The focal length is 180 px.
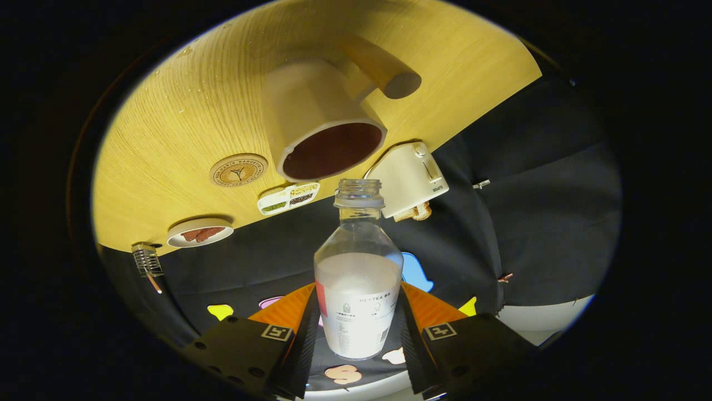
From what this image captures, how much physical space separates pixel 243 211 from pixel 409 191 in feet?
1.326

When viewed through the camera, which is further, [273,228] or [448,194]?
[448,194]

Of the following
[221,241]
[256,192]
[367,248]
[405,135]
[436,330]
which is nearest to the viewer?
[436,330]

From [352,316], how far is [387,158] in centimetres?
43.4

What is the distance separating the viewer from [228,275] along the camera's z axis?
0.535 metres

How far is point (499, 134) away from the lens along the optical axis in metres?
0.745

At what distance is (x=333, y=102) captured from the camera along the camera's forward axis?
0.074 m

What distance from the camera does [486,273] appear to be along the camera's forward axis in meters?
0.897

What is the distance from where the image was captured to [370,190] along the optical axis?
10.5 centimetres

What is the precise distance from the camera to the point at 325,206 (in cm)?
73.2

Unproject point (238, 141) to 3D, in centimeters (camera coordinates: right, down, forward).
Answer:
(-13.3, -8.3, 15.3)

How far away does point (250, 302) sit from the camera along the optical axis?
0.531 metres

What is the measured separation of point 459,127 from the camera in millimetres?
472

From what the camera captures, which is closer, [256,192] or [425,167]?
[256,192]

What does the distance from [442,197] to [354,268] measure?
949 millimetres

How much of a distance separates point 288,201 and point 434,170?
37.9 cm

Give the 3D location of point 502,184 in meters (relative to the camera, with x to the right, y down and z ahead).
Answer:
(0.853, -0.160, 0.856)

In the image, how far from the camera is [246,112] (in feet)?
0.409

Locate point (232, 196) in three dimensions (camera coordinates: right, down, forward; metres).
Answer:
(-0.226, -0.023, 0.263)

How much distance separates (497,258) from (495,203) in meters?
0.437

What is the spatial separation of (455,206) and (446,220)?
0.128 metres

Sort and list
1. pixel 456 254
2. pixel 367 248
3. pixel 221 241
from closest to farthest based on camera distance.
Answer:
1. pixel 367 248
2. pixel 221 241
3. pixel 456 254

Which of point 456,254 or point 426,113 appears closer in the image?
point 426,113
